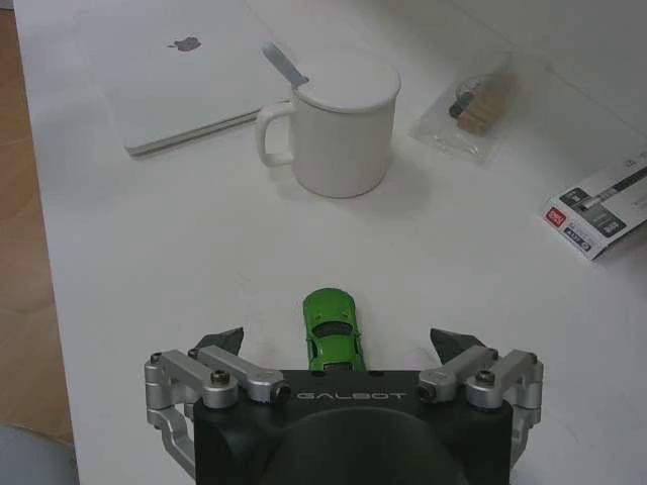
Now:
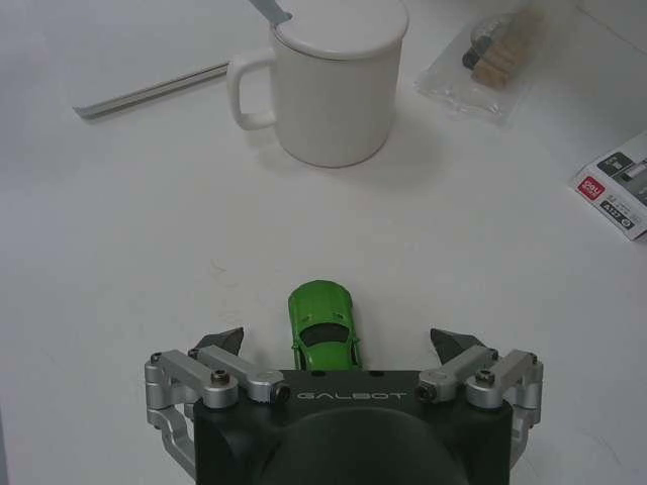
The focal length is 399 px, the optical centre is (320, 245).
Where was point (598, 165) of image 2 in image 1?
[561, 198]
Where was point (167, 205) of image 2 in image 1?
[201, 227]
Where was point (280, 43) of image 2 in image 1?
[299, 100]
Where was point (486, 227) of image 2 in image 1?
[468, 248]
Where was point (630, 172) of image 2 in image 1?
[586, 204]
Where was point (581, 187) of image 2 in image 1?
[548, 216]
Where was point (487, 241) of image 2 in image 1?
[469, 260]
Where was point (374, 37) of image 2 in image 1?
[373, 96]
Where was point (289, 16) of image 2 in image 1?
[307, 80]
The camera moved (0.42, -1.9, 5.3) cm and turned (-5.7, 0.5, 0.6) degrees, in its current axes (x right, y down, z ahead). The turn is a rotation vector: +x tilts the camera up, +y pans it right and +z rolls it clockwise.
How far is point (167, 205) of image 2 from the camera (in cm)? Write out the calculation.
Match in image 1: (201, 227)
Lens distortion: small
Without the rotation = (201, 227) rotated by (5.7, -0.5, -0.6) degrees = (196, 188)
Parallax in x = 196 - 167 = 29 px
Pixels from centre = 196 - 320 = -124 px
Depth = (focal length * move right - pixels from centre * move ahead) / parallax = (399 * 0.42 - (-124) * 5.3) / 29 = (167.58 - (-657.2)) / 29 = 824.78 / 29 = 28.4 cm
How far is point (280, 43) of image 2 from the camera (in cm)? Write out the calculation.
Match in image 1: (299, 100)
Lens distortion: small
Without the rotation = (299, 100) rotated by (5.7, -0.5, -0.6) degrees = (293, 53)
Parallax in x = 293 - 280 = 13 px
Pixels from centre = 293 - 320 = -27 px
Depth = (focal length * move right - pixels from centre * move ahead) / parallax = (399 * 0.42 - (-27) * 5.3) / 13 = (167.58 - (-143.1)) / 13 = 310.68 / 13 = 23.9 cm
